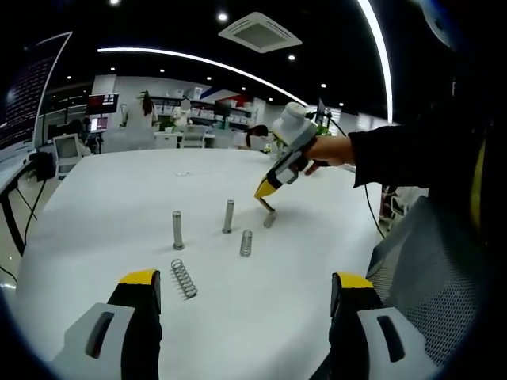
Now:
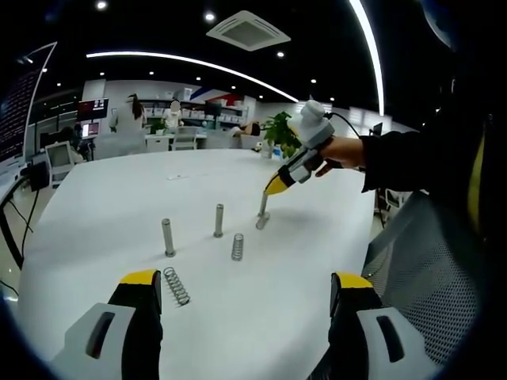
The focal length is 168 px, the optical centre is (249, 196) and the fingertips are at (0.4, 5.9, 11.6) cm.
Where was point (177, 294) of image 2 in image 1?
[184, 286]
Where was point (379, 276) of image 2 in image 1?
[382, 279]
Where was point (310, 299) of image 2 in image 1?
[313, 298]
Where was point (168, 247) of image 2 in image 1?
[177, 240]
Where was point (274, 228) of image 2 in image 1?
[282, 227]
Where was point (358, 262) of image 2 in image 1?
[361, 263]
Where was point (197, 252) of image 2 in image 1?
[206, 247]
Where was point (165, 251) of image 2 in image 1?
[174, 244]
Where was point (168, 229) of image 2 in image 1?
[178, 222]
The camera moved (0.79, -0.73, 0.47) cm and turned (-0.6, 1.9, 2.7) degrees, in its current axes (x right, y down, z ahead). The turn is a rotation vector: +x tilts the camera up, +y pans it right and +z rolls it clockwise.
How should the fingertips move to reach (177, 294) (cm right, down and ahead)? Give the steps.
Match in image 1: (184, 286)
Lens distortion: too large to triangulate
Depth by eye ≈ 15.9 cm
Right of the camera ≈ -8.4 cm
Down from the camera ≈ 11.3 cm
From the fingertips = (right, down, depth) - fingertips = (-8.4, 11.3, 15.9) - (0.4, 5.9, 11.6) = (-8.8, 5.4, 4.3) cm
Would the fingertips close on that exact spot? no
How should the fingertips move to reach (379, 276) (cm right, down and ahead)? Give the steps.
Match in image 1: (382, 279)
Lens distortion: too large to triangulate
Depth by eye ≈ 19.6 cm
Right of the camera ≈ 21.9 cm
Down from the camera ≈ 13.5 cm
From the fingertips = (right, down, depth) - fingertips = (21.9, 13.5, 19.6) - (0.4, 5.9, 11.6) = (21.5, 7.6, 8.0) cm
Would the fingertips close on that exact spot? no
